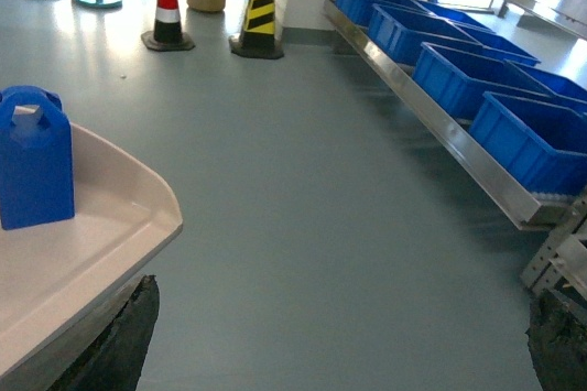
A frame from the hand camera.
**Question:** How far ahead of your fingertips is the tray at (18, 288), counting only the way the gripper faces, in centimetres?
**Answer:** About 10.8 cm

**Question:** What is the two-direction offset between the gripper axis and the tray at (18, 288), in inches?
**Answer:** Left 6.9 in / down 4.8 in

